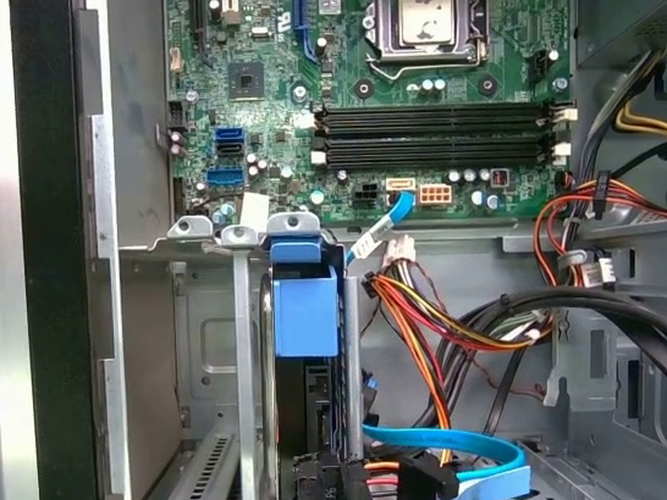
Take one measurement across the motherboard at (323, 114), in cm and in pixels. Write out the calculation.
Actual size: about 24.2 cm
Edge pixels: (167, 114), (573, 114)
Apparent size = 573 - 167 = 406 px
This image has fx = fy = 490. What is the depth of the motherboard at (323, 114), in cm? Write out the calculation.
Distance = focal length * actual size / apparent size = 490 * 24.2 / 406 = 29.2 cm
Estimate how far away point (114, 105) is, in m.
0.222
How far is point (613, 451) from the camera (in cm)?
26.9
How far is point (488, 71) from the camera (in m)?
0.297
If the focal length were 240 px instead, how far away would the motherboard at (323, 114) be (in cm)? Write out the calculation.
Distance = focal length * actual size / apparent size = 240 * 24.2 / 406 = 14.3 cm
